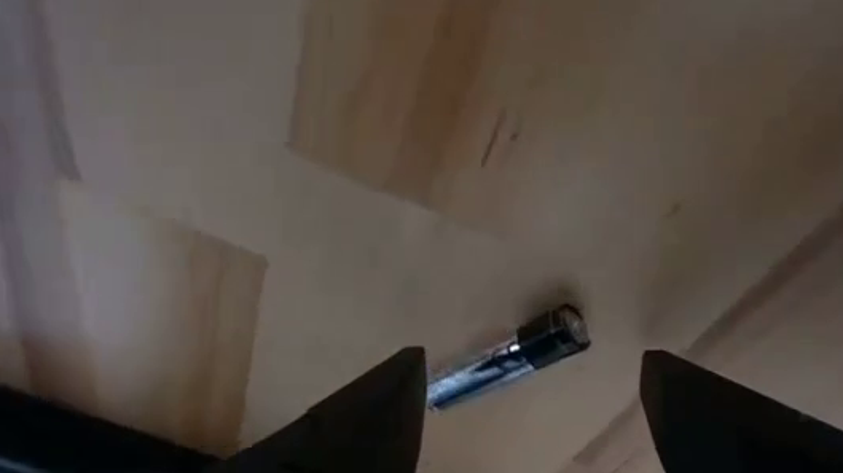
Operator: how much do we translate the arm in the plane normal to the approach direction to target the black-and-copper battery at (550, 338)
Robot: I'd say 0.1 inches to the right and 0.3 inches up.
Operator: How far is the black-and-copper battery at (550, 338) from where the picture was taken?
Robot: 4.2 inches, roughly.
